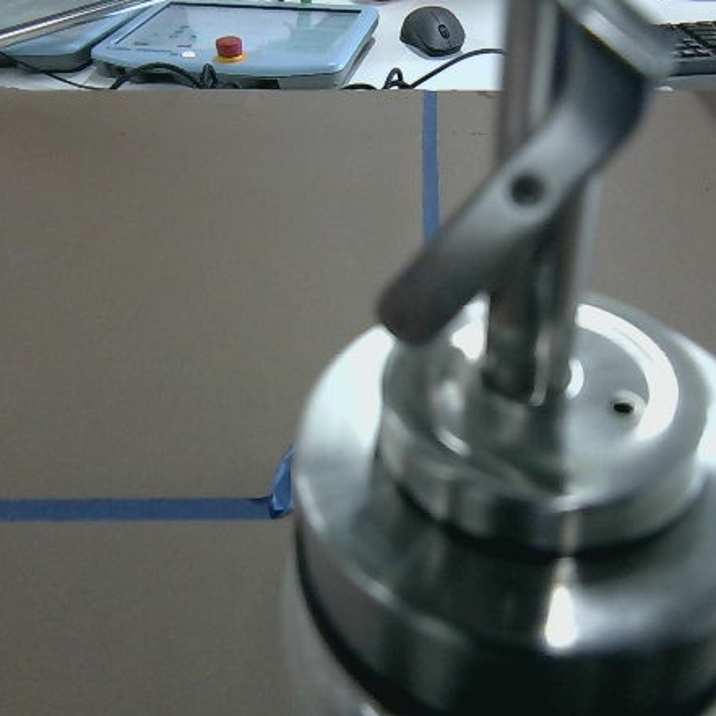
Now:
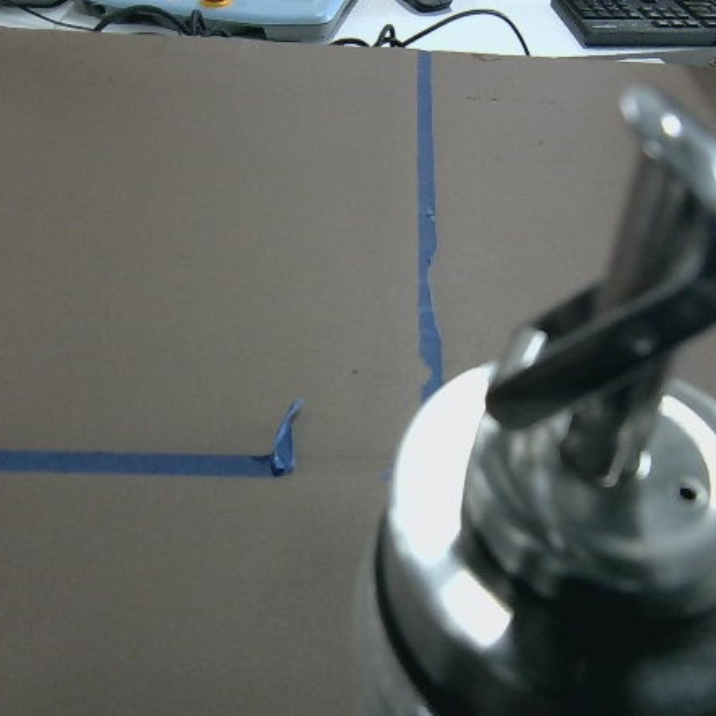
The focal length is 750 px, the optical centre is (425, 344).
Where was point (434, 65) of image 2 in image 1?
[439, 104]
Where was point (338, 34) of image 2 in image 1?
[350, 81]
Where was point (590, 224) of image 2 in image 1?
[598, 251]
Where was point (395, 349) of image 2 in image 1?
hidden
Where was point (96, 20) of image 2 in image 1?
[114, 80]
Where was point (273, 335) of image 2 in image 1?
[275, 375]
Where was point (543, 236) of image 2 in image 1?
hidden
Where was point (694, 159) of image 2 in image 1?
moved
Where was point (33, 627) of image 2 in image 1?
[22, 681]
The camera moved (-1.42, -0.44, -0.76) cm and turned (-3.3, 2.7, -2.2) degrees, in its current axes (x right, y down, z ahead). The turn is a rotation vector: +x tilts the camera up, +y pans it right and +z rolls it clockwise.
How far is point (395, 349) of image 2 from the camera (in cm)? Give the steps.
Match in image 1: hidden, so can't triangulate
Estimated depth ≈ 34.2 cm
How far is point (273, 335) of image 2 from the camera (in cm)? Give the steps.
Match in image 1: (275, 375)
Lens distortion: small
With the camera's turn undone = (275, 375) rotated by (3.3, -2.7, 2.2) degrees = (238, 325)
Parallax in x = 238 - 273 = -35 px
Pixels from centre = 238 - 425 = -187 px
Depth = (focal length · move right - pixels from centre · move ahead) / parallax = (750 · (-1.42) - (-187) · (-0.76)) / (-35) = (-1065 - 142.12) / (-35) = -1207.12 / (-35) = 34.5 cm
